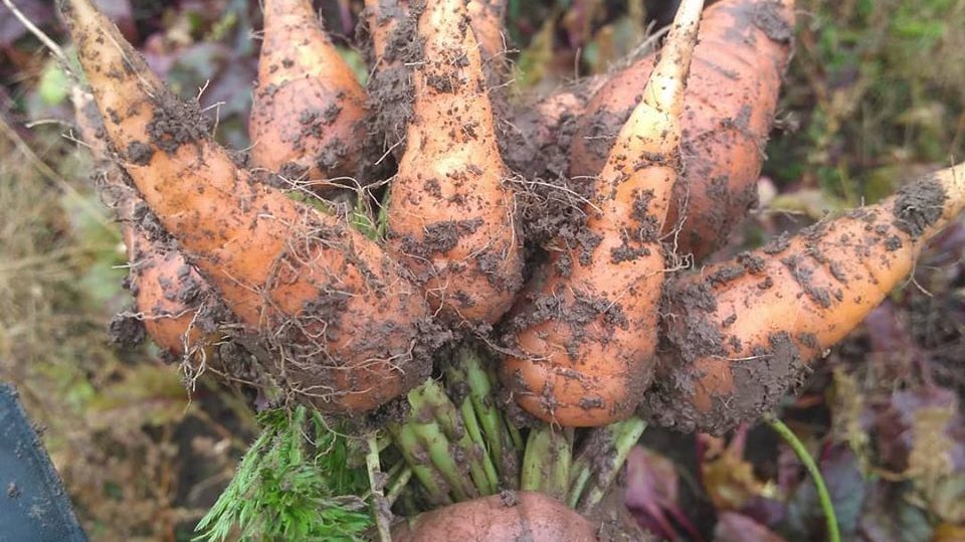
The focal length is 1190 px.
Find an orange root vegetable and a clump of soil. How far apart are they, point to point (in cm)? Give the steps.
Orange root vegetable: pixel (146, 256), depth ~ 43.9 cm
Clump of soil: pixel (919, 206), depth ~ 40.3 cm
Difference in the image plane ~ 27.3 cm
Depth difference = 43.9 - 40.3 = 3.6 cm
Total distance = sqrt(difference in the image plane**2 + depth difference**2) = sqrt(27.3**2 + 3.6**2) = 27.5 cm
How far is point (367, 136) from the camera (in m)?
0.425
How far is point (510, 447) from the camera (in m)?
0.426
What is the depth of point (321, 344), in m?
0.363
